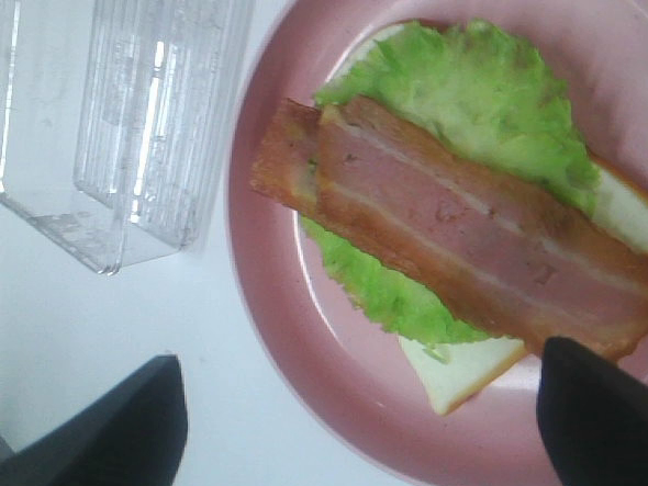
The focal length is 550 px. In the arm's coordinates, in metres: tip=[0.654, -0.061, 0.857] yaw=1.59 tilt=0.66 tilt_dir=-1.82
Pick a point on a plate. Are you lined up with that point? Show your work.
Plate: pixel (626, 55)
Going straight down, the gripper lands at: (487, 300)
Gap right in the picture ≈ 0.029 m
Gap up in the picture ≈ 0.079 m
Picture right, in the arm's axes = (cos(yaw), sin(yaw)) = (cos(1.59), sin(1.59)) = (-0.019, 1.000)
Picture up, in the arm's axes = (-sin(yaw), cos(yaw)) = (-1.000, -0.019)
Move = gap right * picture right + gap up * picture up = 0.029 * (-0.019, 1.000) + 0.079 * (-1.000, -0.019) = (-0.080, 0.027) m
New position = tip + move = (0.654, -0.061) + (-0.080, 0.027) = (0.574, -0.034) m
Length of the move = sqrt((-0.080)^2 + 0.027^2) = 0.084 m
Lined up (within 0.02 m)? 0.084 >= 0.02, so no
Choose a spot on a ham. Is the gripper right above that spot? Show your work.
Ham: pixel (513, 260)
Going straight down, the gripper lands at: (487, 300)
Gap right in the picture ≈ 0.007 m
Gap up in the picture ≈ 0.015 m
Picture right, in the arm's axes = (cos(yaw), sin(yaw)) = (cos(1.59), sin(1.59)) = (-0.019, 1.000)
Picture up, in the arm's axes = (-sin(yaw), cos(yaw)) = (-1.000, -0.019)
Move = gap right * picture right + gap up * picture up = 0.007 * (-0.019, 1.000) + 0.015 * (-1.000, -0.019) = (-0.015, 0.007) m
New position = tip + move = (0.654, -0.061) + (-0.015, 0.007) = (0.639, -0.054) m
Length of the move = sqrt((-0.015)^2 + 0.007^2) = 0.017 m
Lined up (within 0.02 m)? 0.017 < 0.02, so yes
